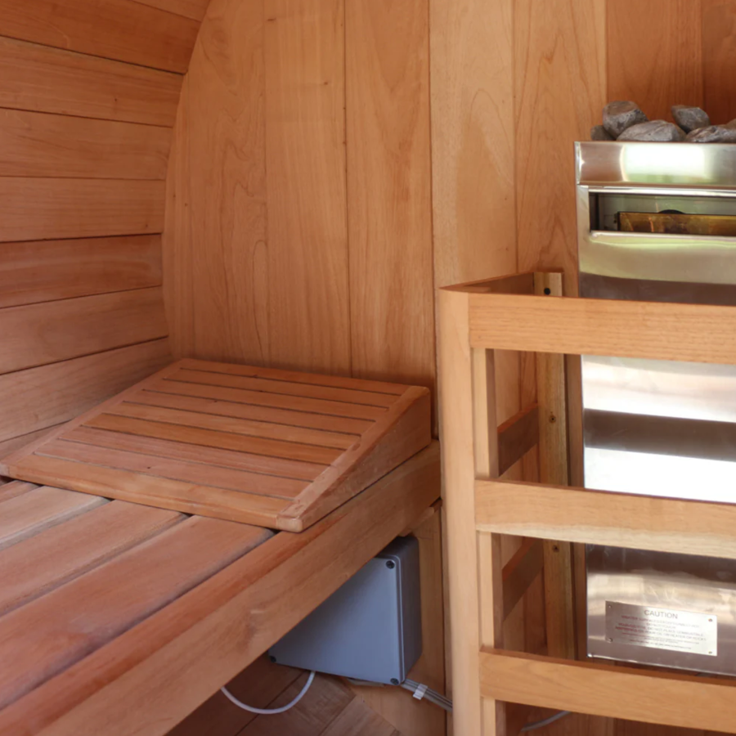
Q: I need the width of the gray electrical box.
A: 0.21 m
Q: Measure longest side of the metal caution plate.
A: 0.13 m.
Q: The wooden slat panel at (154, 490) to the gray electrical box at (365, 623), how far?
A: About 0.42 m, straight-line.
Q: In this picture, how far from the camera is the gray electrical box?
A: Depth: 1.99 m.
